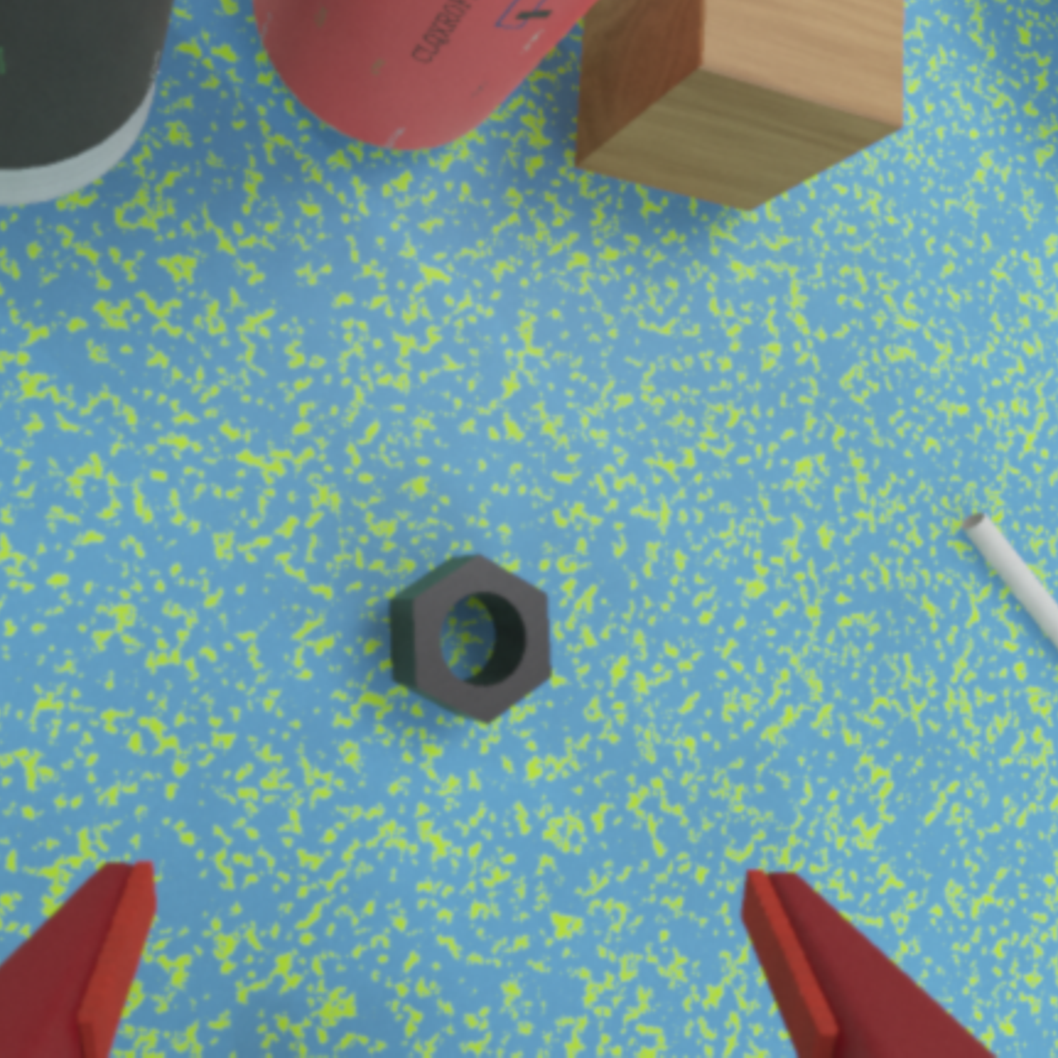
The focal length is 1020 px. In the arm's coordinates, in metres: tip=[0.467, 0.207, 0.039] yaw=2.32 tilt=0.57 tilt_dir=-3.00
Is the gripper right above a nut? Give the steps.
Nut: pixel (511, 639)
Going straight down, the gripper lands at: (337, 808)
Gap right in the image ≈ 0.030 m
Gap up in the image ≈ 0.029 m
Image right, in the arm's axes = (cos(yaw), sin(yaw)) = (cos(2.32), sin(2.32)) = (-0.681, 0.732)
Image up, in the arm's axes = (-sin(yaw), cos(yaw)) = (-0.732, -0.681)
Move = gap right * image right + gap up * image up = 0.030 * (-0.681, 0.732) + 0.029 * (-0.732, -0.681) = (-0.042, 0.002) m
New position = tip + move = (0.467, 0.207) + (-0.042, 0.002) = (0.425, 0.209) m
Distance to move = sqrt((-0.042)^2 + 0.002^2) = 0.042 m
Lined up (within 0.02 m)? 0.042 >= 0.02, so no
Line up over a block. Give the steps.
Block: pixel (747, 42)
Going straight down, the gripper lands at: (337, 808)
Gap right in the image ≈ 0.058 m
Gap up in the image ≈ 0.131 m
Image right, in the arm's axes = (cos(yaw), sin(yaw)) = (cos(2.32), sin(2.32)) = (-0.681, 0.732)
Image up, in the arm's axes = (-sin(yaw), cos(yaw)) = (-0.732, -0.681)
Move = gap right * image right + gap up * image up = 0.058 * (-0.681, 0.732) + 0.131 * (-0.732, -0.681) = (-0.135, -0.047) m
New position = tip + move = (0.467, 0.207) + (-0.135, -0.047) = (0.332, 0.160) m
Distance to move = sqrt((-0.135)^2 + (-0.047)^2) = 0.143 m
Lined up before moving (within 0.02 m)? 0.143 >= 0.02, so no
